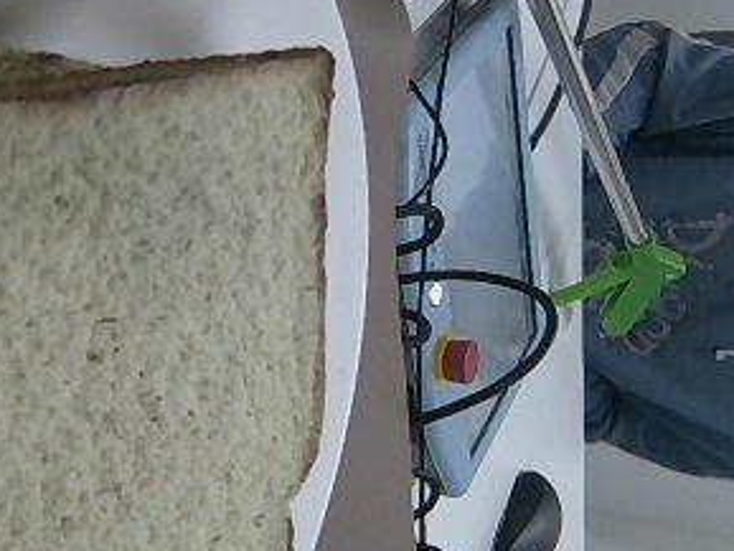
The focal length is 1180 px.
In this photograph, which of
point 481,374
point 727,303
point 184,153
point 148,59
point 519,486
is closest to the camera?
point 184,153

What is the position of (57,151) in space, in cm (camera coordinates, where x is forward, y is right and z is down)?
(19.6, -5.2, -2.1)

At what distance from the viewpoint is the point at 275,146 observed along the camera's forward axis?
239 mm

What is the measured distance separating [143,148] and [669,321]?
1230 mm

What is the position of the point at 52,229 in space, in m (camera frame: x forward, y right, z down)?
(0.200, -0.054, -0.008)

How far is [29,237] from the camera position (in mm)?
197

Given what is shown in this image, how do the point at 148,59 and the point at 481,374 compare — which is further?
the point at 481,374

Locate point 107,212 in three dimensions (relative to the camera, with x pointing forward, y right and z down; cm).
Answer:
(20.9, -4.6, -1.1)

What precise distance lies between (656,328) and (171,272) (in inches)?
47.78

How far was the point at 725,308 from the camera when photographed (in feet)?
4.445

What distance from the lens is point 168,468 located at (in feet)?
0.777

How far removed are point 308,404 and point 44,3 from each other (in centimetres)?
10.4

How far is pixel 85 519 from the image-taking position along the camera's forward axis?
0.730 ft

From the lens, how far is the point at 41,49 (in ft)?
0.796

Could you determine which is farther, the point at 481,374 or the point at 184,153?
the point at 481,374

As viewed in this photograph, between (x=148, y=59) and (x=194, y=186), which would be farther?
(x=148, y=59)

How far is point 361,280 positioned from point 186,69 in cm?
15.7

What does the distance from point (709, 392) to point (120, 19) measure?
1194 mm

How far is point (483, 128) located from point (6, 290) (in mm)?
644

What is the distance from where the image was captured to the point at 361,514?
47.8 cm

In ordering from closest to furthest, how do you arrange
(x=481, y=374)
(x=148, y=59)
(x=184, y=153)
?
(x=184, y=153) → (x=148, y=59) → (x=481, y=374)

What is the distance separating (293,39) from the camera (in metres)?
0.303

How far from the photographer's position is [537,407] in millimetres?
1130
